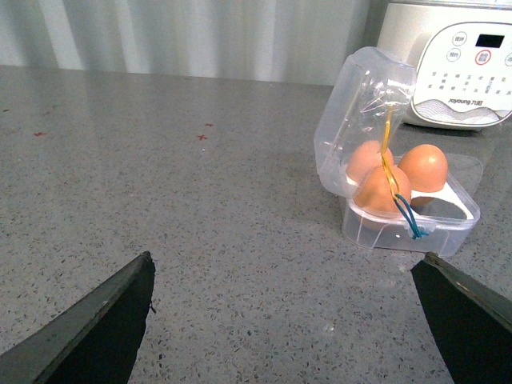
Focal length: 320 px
Hey, is the hand aimed at the egg near column 374, row 198 to within about 4 cm? Yes or no?
=> no
The egg near column 374, row 198 — how far ahead of the fingertips along the approach axis, in cm? Tell me briefly.
=> Roughly 13.4 cm.
